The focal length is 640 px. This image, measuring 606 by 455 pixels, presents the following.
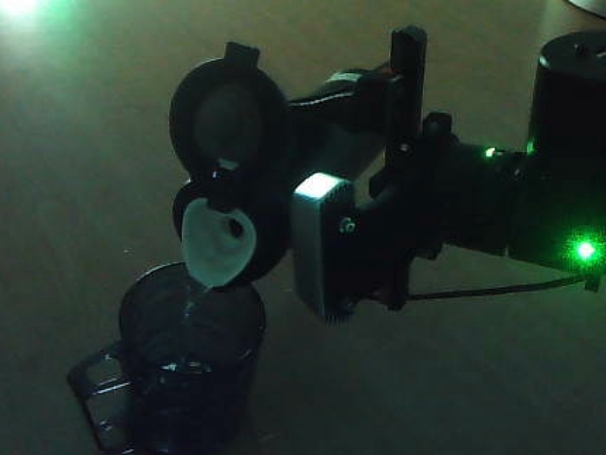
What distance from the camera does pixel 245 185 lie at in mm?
310

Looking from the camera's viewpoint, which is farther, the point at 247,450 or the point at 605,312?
the point at 605,312

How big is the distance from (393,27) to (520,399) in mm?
558

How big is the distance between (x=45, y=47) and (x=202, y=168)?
457mm

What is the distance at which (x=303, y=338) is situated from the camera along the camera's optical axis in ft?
1.52

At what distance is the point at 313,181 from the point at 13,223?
0.993 ft

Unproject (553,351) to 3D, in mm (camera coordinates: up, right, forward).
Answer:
(-97, 196, 496)

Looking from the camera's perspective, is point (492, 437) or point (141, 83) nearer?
point (492, 437)

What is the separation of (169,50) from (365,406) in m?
0.47

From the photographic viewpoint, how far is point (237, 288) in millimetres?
333

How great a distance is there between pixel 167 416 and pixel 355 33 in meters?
0.61

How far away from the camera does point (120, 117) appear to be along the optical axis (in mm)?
618

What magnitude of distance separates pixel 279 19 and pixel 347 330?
1.599ft

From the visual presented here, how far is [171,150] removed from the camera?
59.5 cm

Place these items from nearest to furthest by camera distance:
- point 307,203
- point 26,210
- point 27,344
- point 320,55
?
point 307,203, point 27,344, point 26,210, point 320,55

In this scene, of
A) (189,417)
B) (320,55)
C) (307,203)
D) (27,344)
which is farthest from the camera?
(320,55)

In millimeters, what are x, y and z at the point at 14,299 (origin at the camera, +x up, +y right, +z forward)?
(-50, -200, 448)

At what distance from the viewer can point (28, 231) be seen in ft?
1.62

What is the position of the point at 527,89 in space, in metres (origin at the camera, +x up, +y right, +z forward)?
(0.171, 0.279, 0.799)

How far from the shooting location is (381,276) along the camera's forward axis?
32.7cm

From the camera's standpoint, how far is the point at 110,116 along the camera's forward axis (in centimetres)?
61.5

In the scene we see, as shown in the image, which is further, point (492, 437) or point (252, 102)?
point (492, 437)

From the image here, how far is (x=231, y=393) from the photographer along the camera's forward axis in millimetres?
346
